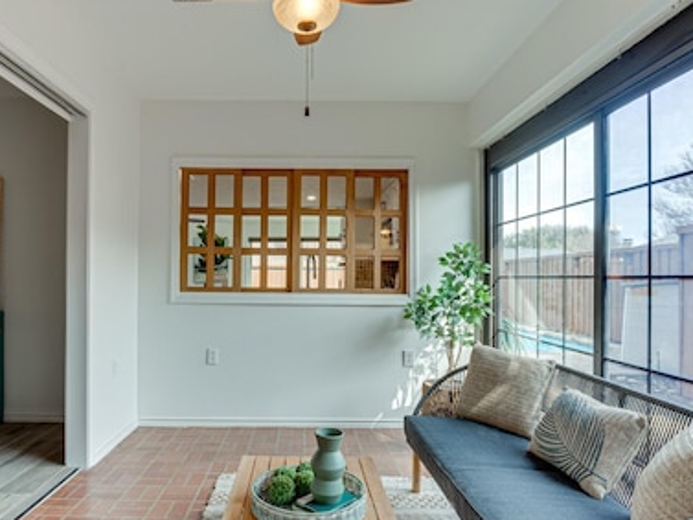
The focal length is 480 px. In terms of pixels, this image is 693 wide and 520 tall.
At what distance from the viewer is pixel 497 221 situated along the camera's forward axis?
4.02 metres

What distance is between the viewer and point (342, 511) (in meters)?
1.60

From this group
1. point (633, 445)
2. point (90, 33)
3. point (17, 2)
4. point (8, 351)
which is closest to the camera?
point (633, 445)

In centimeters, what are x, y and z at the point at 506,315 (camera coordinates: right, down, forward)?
(121, 43, 382)

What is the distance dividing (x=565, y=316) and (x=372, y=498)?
5.85 feet

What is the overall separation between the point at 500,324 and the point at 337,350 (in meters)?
1.30

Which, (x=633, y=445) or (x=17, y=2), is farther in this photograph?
(x=17, y=2)

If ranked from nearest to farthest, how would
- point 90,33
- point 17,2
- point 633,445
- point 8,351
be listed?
point 633,445, point 17,2, point 90,33, point 8,351

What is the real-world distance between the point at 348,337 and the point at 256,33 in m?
2.34

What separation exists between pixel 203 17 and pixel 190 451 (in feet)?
9.18

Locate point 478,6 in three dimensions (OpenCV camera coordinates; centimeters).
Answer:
(69, -136, 271)

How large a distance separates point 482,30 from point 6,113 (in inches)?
145

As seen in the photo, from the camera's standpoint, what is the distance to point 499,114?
3.50 metres

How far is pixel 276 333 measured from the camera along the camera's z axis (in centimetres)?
391

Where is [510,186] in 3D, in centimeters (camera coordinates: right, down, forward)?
(124, -56, 386)

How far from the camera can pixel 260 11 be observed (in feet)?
8.66

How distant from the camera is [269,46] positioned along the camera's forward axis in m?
3.07

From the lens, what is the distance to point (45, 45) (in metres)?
2.44

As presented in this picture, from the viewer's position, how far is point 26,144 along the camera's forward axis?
3758mm

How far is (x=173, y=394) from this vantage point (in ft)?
12.5

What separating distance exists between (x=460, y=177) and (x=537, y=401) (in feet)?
7.19

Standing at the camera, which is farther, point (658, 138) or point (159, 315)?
point (159, 315)

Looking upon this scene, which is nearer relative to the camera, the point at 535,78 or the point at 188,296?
the point at 535,78
